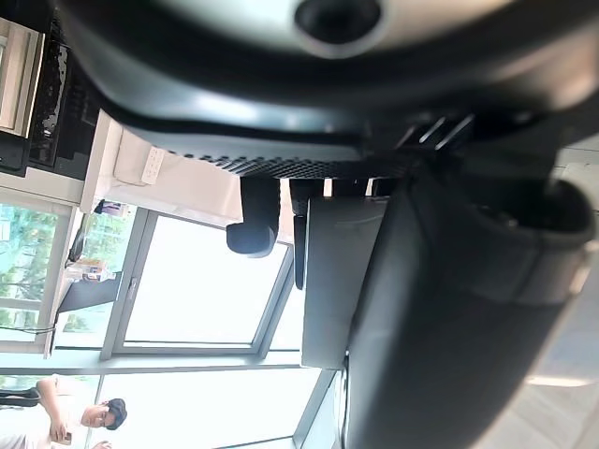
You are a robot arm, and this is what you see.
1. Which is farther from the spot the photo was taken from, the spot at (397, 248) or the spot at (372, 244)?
spot at (372, 244)
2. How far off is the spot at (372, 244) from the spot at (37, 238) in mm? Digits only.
1441
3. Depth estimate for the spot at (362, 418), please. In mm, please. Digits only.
70
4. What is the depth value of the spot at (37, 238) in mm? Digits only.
1063
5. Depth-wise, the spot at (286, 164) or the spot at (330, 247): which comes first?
spot at (286, 164)
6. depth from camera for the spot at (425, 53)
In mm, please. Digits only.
39
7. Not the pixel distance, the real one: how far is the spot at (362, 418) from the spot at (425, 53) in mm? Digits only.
77
